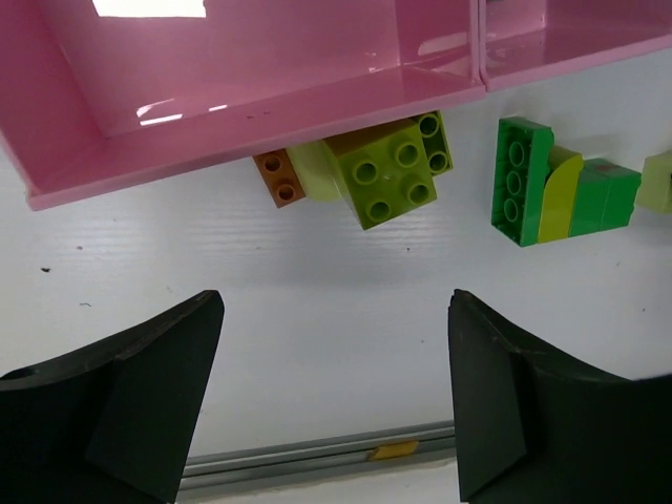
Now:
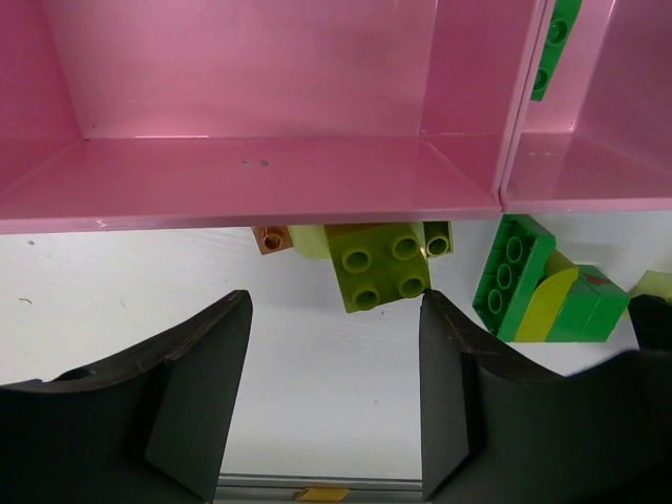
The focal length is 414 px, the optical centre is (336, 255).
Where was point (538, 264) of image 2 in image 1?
[541, 159]
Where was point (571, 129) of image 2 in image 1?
[543, 25]
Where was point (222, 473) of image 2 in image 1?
[294, 444]
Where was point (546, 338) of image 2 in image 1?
[568, 233]
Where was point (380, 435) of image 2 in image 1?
[435, 376]
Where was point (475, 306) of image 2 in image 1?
[494, 223]
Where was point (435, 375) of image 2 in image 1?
on the gripper
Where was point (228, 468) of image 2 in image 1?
[299, 438]
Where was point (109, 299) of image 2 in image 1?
[157, 288]
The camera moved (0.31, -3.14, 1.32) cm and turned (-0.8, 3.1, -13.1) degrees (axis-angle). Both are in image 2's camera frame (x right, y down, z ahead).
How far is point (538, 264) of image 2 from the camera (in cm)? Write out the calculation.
Match in image 1: (541, 159)
Lens distortion: small
With the camera's turn undone = (541, 159) rotated by (0.8, -3.1, 13.1) degrees = (531, 201)
Shift in y = 201 - 264 = -63 px
Pixels from centre = 201 - 255 = -54 px
Depth = (focal length * move down - pixels from centre * move ahead) / shift = (414 * (-3.14) - (-54) * 1.32) / (-63) = (-1299.96 - (-71.28)) / (-63) = -1228.68 / (-63) = 19.5 cm
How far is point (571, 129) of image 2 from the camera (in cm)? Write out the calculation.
Match in image 1: (543, 25)
Lens distortion: small
With the camera's turn undone = (543, 25) rotated by (0.8, -3.1, 13.1) degrees = (563, 73)
Shift in y = 73 - 129 = -56 px
Pixels from centre = 73 - 255 = -182 px
Depth = (focal length * move down - pixels from centre * move ahead) / shift = (414 * (-3.14) - (-182) * 1.32) / (-56) = (-1299.96 - (-240.24)) / (-56) = -1059.72 / (-56) = 18.9 cm
